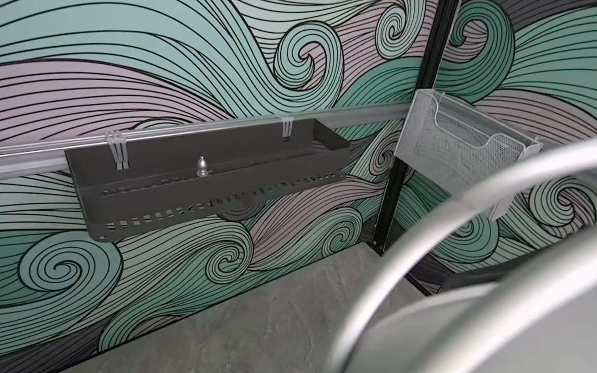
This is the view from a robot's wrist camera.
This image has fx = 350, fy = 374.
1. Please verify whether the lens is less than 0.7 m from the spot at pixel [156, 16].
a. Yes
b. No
a.
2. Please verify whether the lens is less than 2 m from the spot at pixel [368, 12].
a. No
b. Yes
b.
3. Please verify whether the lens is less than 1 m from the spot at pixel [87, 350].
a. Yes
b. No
a.
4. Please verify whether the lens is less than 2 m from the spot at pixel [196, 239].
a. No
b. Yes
b.
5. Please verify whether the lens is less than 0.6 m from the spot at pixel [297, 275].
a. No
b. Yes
a.
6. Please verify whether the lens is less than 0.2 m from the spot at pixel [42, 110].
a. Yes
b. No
b.
